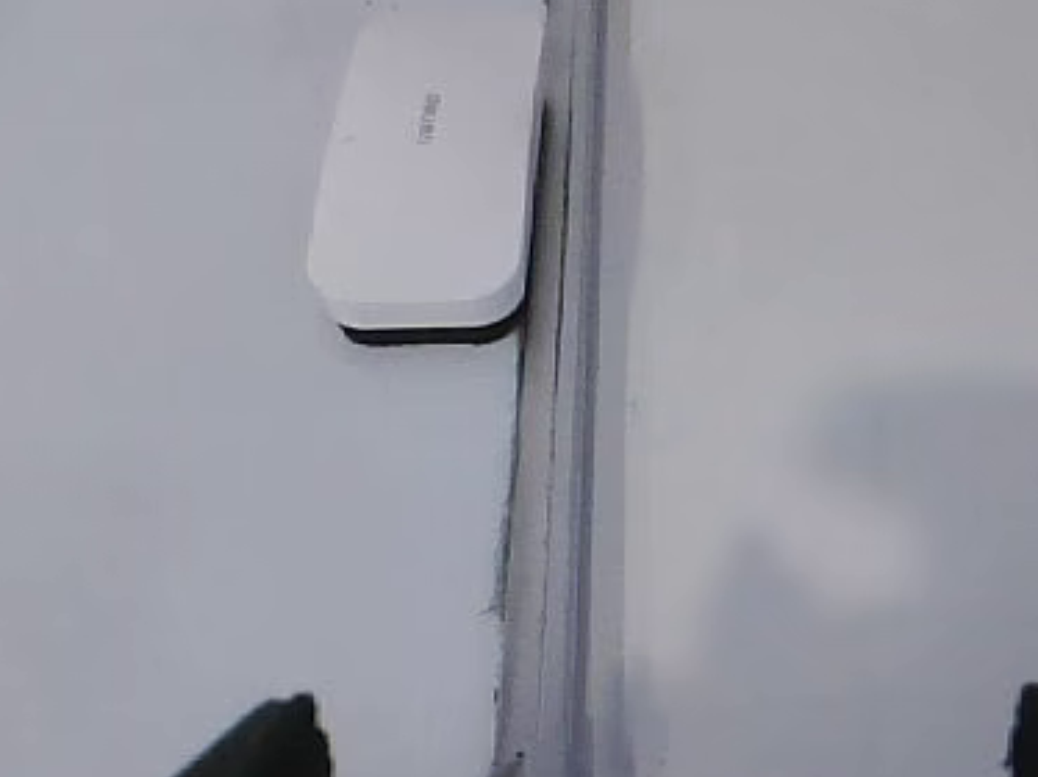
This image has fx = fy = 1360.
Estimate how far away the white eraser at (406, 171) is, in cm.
40.5
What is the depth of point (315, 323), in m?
0.411
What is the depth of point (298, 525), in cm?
36.8
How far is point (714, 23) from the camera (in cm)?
49.3
